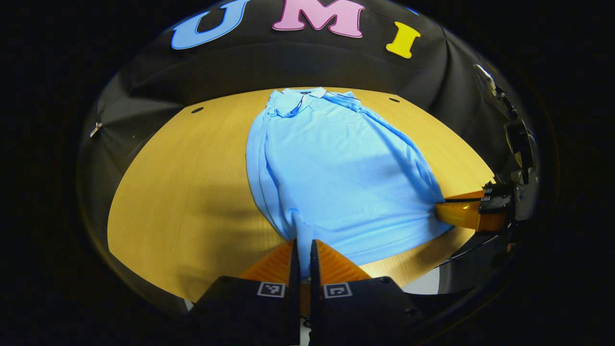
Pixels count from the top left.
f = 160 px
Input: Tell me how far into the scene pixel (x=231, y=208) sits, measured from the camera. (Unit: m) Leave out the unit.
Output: 0.173
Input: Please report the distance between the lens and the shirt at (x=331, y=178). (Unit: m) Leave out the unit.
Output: 0.208
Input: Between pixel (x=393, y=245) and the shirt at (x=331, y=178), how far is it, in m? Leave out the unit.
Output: 0.129
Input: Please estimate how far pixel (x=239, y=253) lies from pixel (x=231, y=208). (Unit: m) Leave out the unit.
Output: 0.066
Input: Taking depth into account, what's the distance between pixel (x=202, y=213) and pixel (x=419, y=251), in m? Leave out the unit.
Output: 0.281
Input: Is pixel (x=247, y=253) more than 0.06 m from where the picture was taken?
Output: yes
